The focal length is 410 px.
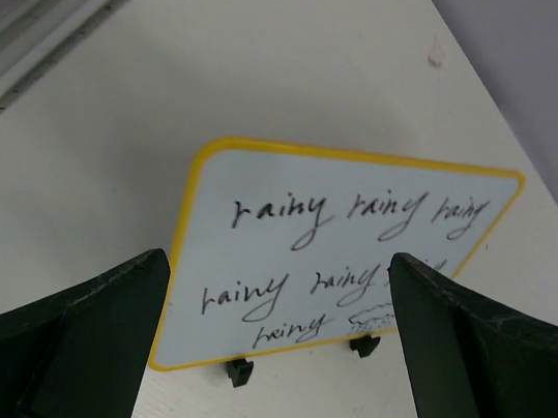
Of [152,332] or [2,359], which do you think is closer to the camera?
[2,359]

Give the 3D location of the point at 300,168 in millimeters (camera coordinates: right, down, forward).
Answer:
(13, -24, 243)

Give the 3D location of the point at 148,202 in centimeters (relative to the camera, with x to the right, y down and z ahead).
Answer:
(-10.8, -0.5, 34.1)

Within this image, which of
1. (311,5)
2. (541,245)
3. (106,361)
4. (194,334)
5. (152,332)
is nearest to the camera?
(106,361)

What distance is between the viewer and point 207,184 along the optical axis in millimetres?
225

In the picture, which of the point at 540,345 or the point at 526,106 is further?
the point at 526,106

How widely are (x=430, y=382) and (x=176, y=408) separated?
0.307m

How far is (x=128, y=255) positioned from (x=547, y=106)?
0.556m

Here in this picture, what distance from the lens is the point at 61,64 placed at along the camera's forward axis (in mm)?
310

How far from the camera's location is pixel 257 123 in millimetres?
389

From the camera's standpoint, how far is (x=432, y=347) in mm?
103

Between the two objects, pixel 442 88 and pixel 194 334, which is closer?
pixel 194 334

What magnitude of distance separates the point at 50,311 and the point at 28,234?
249mm

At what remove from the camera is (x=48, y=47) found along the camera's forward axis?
0.311m

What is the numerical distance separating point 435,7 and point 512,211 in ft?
1.023

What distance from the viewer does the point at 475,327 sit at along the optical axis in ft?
0.259

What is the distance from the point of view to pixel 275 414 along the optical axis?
39.9 cm

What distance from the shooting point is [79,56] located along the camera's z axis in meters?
0.316

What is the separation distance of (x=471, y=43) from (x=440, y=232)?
325 mm

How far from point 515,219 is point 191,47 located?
518 mm

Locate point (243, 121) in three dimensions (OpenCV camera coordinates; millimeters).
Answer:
(-33, -82, 383)

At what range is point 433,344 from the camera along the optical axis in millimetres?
102

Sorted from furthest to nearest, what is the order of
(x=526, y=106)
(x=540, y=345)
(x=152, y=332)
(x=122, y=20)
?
(x=526, y=106)
(x=122, y=20)
(x=152, y=332)
(x=540, y=345)
